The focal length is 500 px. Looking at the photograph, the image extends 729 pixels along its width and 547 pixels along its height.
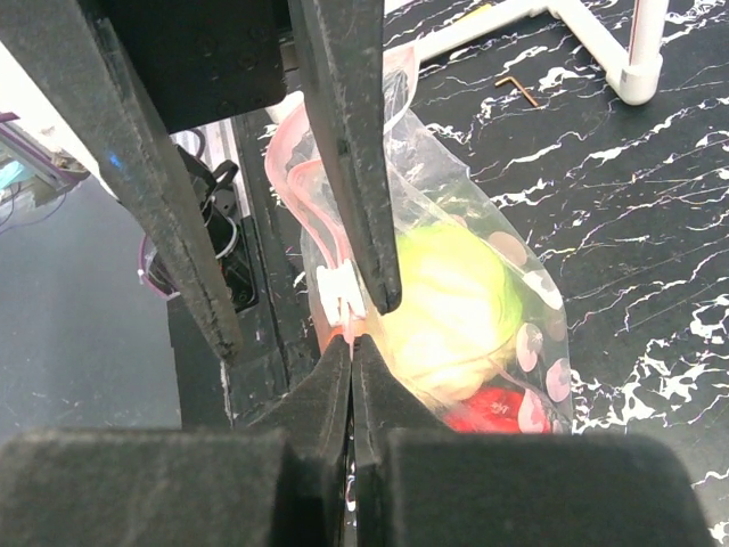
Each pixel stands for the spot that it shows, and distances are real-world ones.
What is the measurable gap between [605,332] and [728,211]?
0.498 ft

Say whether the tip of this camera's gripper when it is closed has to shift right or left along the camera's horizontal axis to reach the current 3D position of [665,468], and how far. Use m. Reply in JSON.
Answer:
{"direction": "right", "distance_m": 0.024}

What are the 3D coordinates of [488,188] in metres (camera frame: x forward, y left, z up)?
(0.511, -0.127, 0.087)

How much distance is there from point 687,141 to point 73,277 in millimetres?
734

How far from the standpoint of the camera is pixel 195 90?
0.464 ft

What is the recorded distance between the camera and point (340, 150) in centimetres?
10.5

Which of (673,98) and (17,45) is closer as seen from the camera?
(17,45)

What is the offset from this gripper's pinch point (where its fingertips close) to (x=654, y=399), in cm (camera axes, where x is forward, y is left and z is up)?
(22.4, -22.3, -7.5)

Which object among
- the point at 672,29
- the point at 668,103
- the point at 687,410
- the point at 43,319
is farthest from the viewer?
the point at 43,319

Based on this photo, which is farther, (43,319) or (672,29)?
(43,319)

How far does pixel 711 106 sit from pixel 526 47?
211mm

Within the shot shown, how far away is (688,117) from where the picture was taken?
47.7 centimetres

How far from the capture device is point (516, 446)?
0.03 metres

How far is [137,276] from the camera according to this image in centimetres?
61.8

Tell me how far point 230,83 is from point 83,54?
0.187 ft

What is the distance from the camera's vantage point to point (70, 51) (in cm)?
9.0

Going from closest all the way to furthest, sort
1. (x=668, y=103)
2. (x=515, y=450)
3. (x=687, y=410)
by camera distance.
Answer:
1. (x=515, y=450)
2. (x=687, y=410)
3. (x=668, y=103)

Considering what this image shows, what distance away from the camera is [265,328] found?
0.52m

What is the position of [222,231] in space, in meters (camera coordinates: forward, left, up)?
(0.562, 0.162, 0.047)

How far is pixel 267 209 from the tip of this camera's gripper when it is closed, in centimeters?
47.9

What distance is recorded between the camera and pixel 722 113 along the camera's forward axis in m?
0.47

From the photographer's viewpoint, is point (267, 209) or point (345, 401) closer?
point (345, 401)

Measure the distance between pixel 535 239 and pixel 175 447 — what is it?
1.542ft

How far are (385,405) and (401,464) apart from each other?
0.06 metres

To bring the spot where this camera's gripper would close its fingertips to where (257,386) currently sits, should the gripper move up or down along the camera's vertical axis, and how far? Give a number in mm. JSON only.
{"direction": "down", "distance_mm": 92}

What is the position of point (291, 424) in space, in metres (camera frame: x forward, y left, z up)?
(0.080, 0.012, -0.025)

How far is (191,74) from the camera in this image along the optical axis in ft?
0.45
